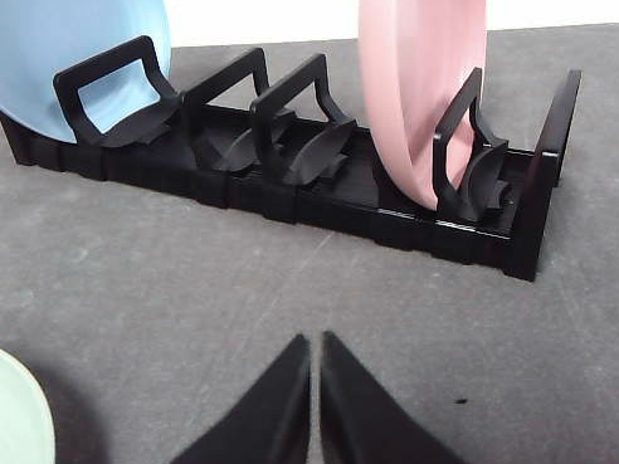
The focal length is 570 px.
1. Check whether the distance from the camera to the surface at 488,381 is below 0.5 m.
Yes
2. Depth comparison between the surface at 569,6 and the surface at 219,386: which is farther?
The surface at 569,6
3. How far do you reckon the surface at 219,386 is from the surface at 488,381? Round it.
Roughly 0.12 m
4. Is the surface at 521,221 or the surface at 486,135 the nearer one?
The surface at 521,221
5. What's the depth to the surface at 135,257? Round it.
Roughly 0.35 m
